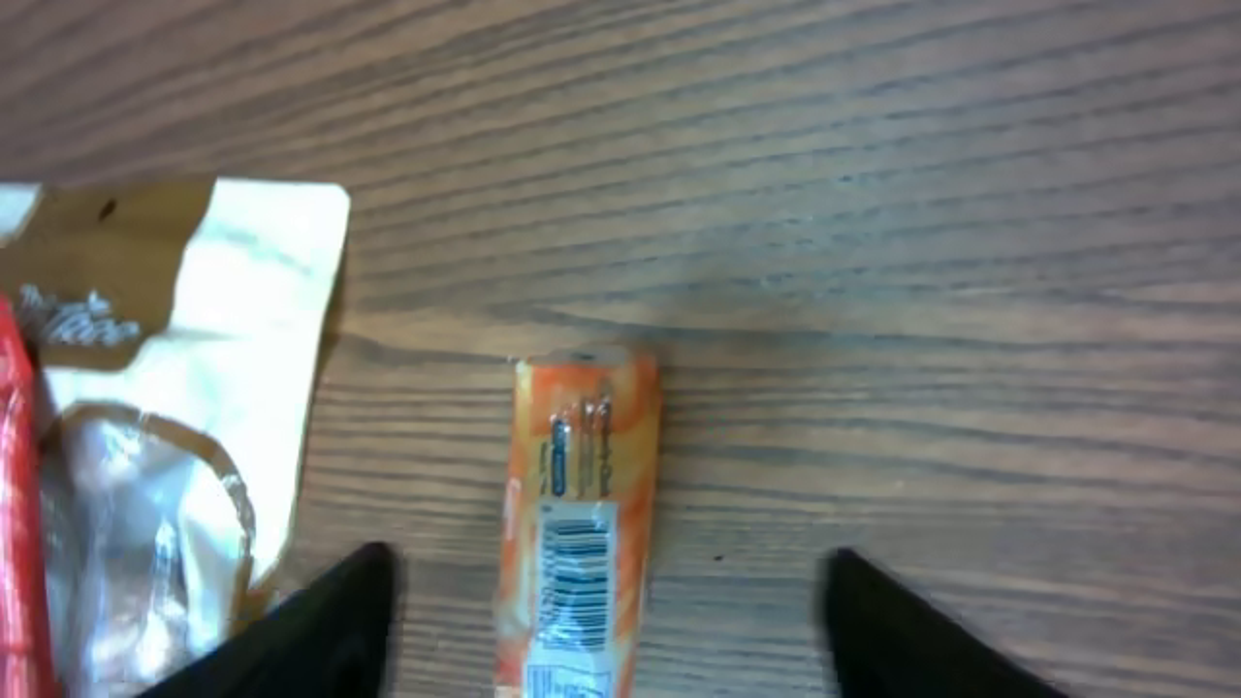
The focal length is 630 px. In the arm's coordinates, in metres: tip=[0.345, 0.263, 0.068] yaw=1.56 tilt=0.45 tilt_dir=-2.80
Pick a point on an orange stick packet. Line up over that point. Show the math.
Orange stick packet: at (580, 534)
Going straight down, the gripper lands at: (636, 528)
Offset right in the image ≈ -0.010 m
Offset up in the image ≈ -0.001 m
Image right, in the arm's axes = (cos(yaw), sin(yaw)) = (cos(1.56), sin(1.56)) = (0.011, 1.000)
Image up, in the arm's axes = (-sin(yaw), cos(yaw)) = (-1.000, 0.011)
Move = offset right · image right + offset up · image up = -0.010 · (0.011, 1.000) + (-0.001) · (-1.000, 0.011) = (0.001, -0.010) m
New position = tip + move = (0.345, 0.263) + (0.001, -0.010) = (0.346, 0.253) m
Distance to move = √(0.001² + (-0.010)²) = 0.010 m
Lined up before the move (within 0.02 m)? 0.010 < 0.02, so yes
